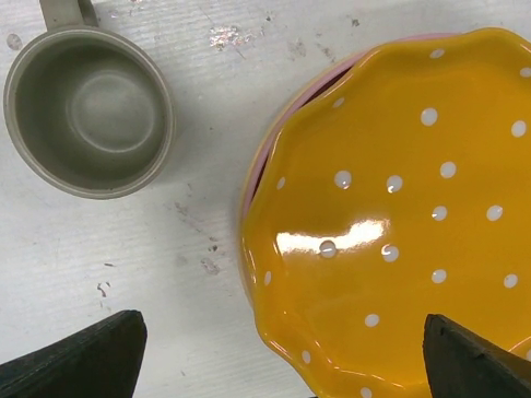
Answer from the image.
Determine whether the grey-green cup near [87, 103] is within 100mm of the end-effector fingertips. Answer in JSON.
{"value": false}
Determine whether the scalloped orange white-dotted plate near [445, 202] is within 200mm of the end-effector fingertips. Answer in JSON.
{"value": true}
